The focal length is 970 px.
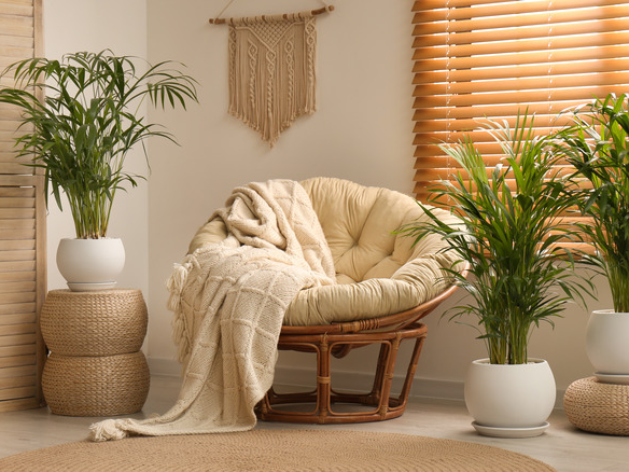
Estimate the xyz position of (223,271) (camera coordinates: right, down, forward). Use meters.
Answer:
(-0.34, 0.13, 3.59)

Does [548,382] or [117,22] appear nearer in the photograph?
[548,382]

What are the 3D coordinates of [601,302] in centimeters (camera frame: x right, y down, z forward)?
(116, 27, 388)

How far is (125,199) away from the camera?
504 cm

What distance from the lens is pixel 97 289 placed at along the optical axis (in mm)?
3966

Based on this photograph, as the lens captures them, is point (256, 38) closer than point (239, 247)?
No

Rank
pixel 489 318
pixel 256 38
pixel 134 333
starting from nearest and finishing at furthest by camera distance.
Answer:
1. pixel 489 318
2. pixel 134 333
3. pixel 256 38

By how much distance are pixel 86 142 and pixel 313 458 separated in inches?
64.7

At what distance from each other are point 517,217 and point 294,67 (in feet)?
5.72

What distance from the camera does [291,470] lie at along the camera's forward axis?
2796 millimetres

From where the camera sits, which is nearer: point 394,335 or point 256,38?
point 394,335

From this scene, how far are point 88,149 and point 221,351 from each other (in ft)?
3.26

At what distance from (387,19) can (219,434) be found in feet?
6.87

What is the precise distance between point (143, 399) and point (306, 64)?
5.78ft

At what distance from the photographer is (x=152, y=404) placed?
13.5 ft

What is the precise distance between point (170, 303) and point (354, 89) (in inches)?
56.8

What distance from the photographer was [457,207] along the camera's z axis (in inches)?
137

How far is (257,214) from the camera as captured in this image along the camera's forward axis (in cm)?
402

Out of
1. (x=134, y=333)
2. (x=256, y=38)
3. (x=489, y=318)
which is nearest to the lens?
(x=489, y=318)

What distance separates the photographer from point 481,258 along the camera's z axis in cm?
337

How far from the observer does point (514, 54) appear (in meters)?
4.10

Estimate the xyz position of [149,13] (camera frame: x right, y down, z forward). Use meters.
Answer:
(-0.89, -1.19, 5.18)

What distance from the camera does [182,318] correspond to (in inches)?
145
